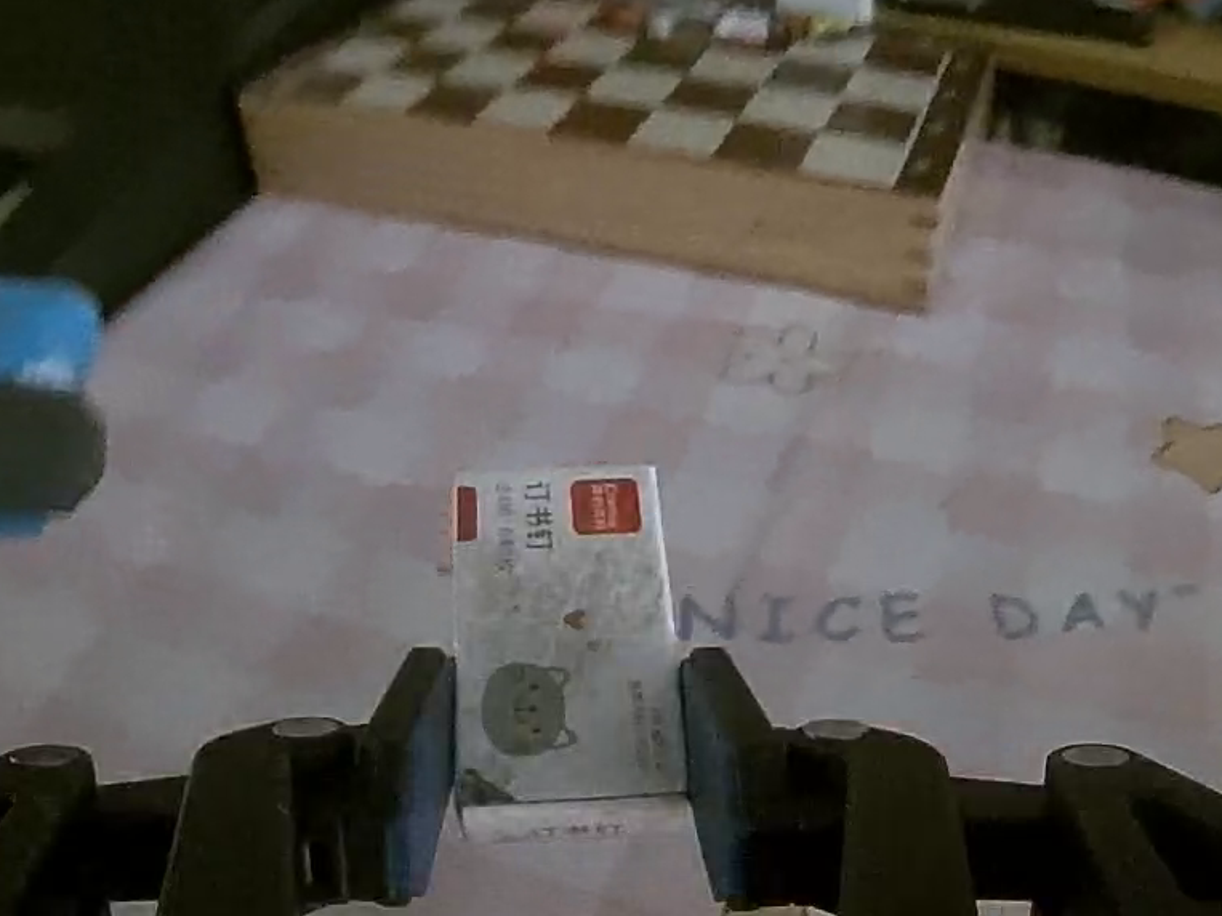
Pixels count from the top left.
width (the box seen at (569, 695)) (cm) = 2.7
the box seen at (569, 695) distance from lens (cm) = 14.2
